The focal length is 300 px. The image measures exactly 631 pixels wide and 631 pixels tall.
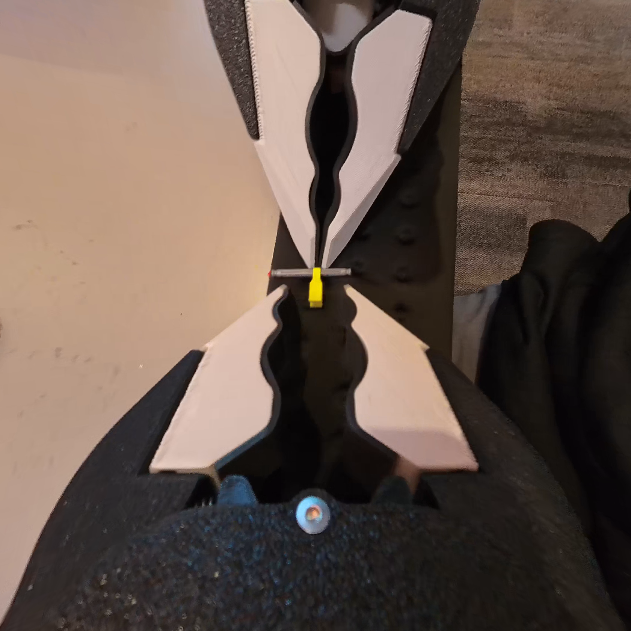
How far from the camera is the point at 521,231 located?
3.371 ft

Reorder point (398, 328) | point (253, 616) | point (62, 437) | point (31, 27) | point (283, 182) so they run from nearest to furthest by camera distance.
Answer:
point (253, 616), point (398, 328), point (283, 182), point (62, 437), point (31, 27)

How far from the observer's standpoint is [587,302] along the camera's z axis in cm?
21.9

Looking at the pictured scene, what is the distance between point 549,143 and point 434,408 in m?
1.464

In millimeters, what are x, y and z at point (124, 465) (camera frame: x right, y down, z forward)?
(-39, 31, 63)

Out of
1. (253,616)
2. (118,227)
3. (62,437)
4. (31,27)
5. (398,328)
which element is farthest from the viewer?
(31,27)

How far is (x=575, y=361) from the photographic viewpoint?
205 millimetres

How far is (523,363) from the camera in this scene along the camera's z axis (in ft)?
0.772

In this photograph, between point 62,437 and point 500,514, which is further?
point 62,437

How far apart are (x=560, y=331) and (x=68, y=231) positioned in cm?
34.8

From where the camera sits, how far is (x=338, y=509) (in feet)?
0.171

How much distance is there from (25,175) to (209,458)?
0.254 metres

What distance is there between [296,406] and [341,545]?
10.0cm

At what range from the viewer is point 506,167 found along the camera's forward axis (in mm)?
1085

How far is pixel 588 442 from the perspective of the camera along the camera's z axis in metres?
0.188

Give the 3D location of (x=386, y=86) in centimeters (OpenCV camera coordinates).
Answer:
(2.6, -8.4, 11.3)

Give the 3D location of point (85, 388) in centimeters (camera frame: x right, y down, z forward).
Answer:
(-12.9, 4.1, 17.2)

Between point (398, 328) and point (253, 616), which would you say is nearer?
point (253, 616)

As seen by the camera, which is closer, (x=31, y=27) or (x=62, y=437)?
(x=62, y=437)

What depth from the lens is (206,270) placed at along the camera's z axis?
185 millimetres

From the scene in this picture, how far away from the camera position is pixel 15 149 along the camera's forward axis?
0.212 metres

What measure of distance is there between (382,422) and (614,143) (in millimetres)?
1609
